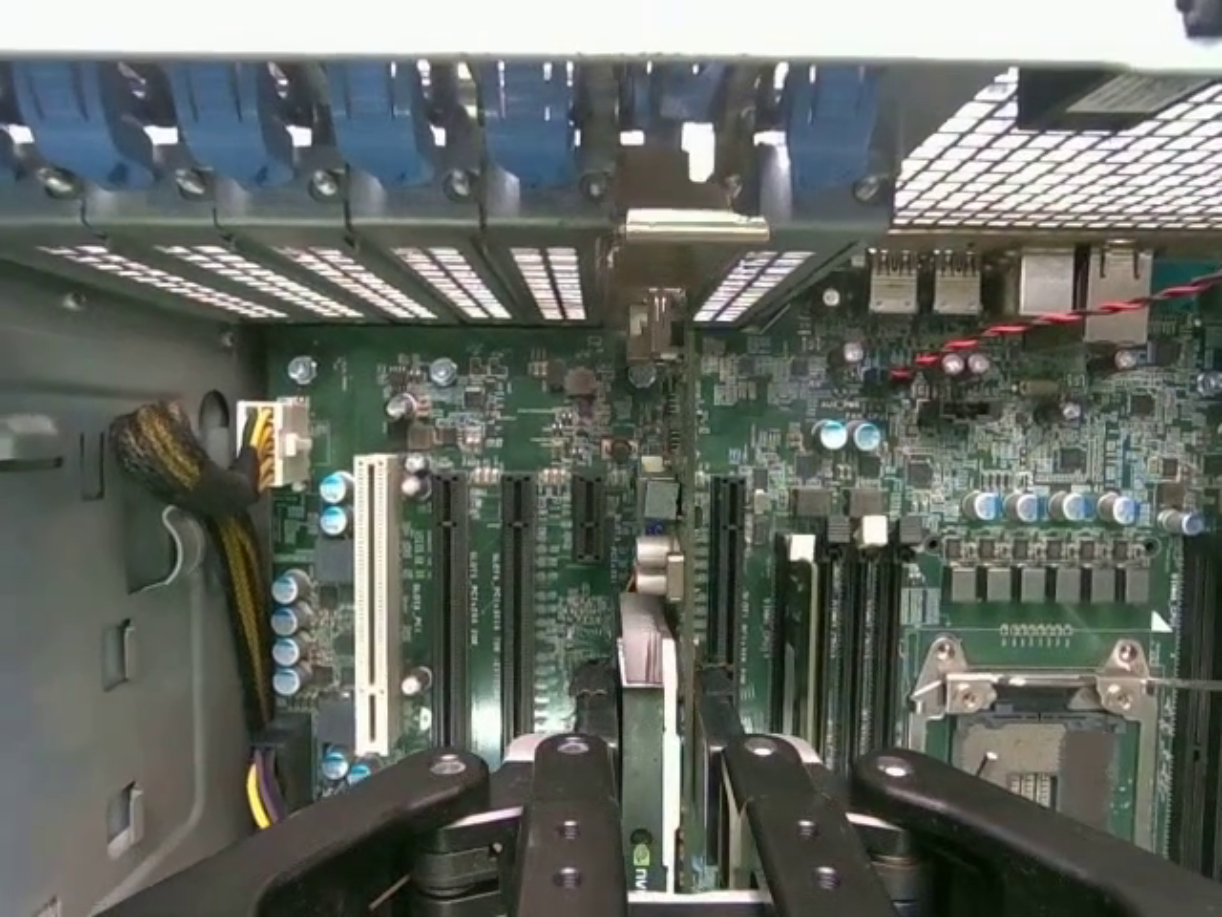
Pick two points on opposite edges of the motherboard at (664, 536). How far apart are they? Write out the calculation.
True span ≈ 27.5 cm
Opposite edges: (273, 511), (1182, 571)
Span in the image = √((1182 − 273)² + (571 − 511)²) = 911 px
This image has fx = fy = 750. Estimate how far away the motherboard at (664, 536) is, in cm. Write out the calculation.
Depth = focal length × true span ÷ span in the image = 750 × 27.5 ÷ 911 = 22.6 cm
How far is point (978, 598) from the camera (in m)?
0.22
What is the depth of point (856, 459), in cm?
22.3
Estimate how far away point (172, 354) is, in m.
0.18
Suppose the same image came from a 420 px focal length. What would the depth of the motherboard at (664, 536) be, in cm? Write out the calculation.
Depth = focal length × true span ÷ span in the image = 420 × 27.5 ÷ 911 = 12.7 cm
